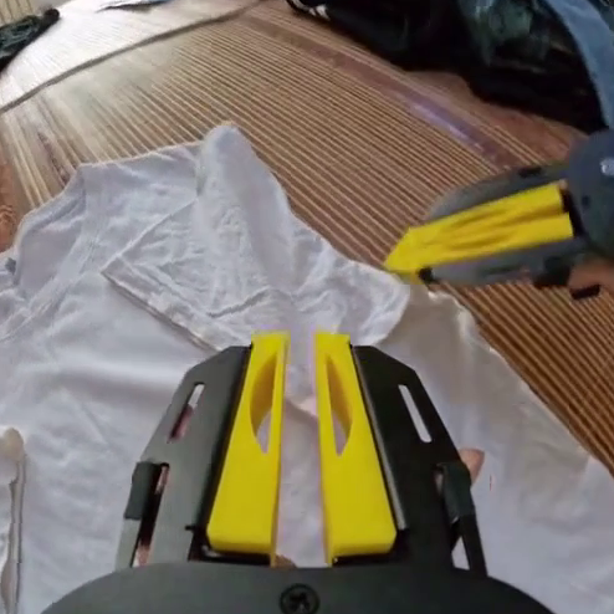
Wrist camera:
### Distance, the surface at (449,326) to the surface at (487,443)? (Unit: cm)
The distance is about 21 centimeters.

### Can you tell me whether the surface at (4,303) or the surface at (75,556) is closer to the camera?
The surface at (75,556).

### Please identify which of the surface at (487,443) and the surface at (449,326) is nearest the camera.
Closer: the surface at (487,443)

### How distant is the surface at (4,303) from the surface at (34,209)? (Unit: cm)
27 centimeters or so.

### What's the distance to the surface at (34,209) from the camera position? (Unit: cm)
68 centimeters.

